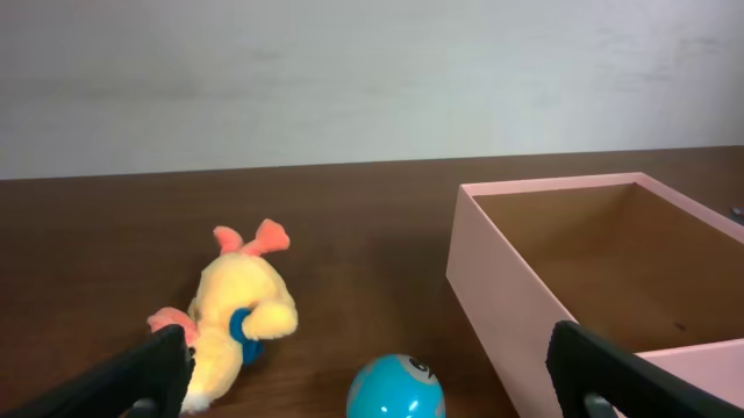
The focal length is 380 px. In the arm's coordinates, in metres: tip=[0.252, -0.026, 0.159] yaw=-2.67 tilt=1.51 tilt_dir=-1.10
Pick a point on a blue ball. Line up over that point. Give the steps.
Blue ball: pixel (396, 389)
Where the gripper would land: below the image
Error right in the image ≈ 0.015 m
Error up in the image ≈ 0.065 m
Image right, in the arm's axes = (cos(yaw), sin(yaw)) = (cos(-2.67), sin(-2.67)) = (-0.891, -0.454)
Image up, in the arm's axes = (-sin(yaw), cos(yaw)) = (0.454, -0.891)
Move = error right × image right + error up × image up = 0.015 × (-0.891, -0.454) + 0.065 × (0.454, -0.891) = (0.016, -0.065) m
Target = tip + move = (0.252, -0.026) + (0.016, -0.065) = (0.268, -0.091) m
Length of the move = √(0.016² + (-0.065)²) = 0.067 m
Lined up to begin with (within 0.02 m)? 0.067 ≥ 0.02, so no
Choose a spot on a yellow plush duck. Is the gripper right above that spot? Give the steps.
Yellow plush duck: pixel (241, 309)
Where the gripper would land: below the image
Error right in the image ≈ -0.091 m
Error up in the image ≈ 0.132 m
Image right, in the arm's axes = (cos(yaw), sin(yaw)) = (cos(-2.67), sin(-2.67)) = (-0.891, -0.454)
Image up, in the arm's axes = (-sin(yaw), cos(yaw)) = (0.454, -0.891)
Move = error right × image right + error up × image up = -0.091 × (-0.891, -0.454) + 0.132 × (0.454, -0.891) = (0.141, -0.076) m
Target = tip + move = (0.252, -0.026) + (0.141, -0.076) = (0.393, -0.102) m
Length of the move = √(0.141² + (-0.076)²) = 0.160 m
Lined up (within 0.02 m)? 0.160 ≥ 0.02, so no
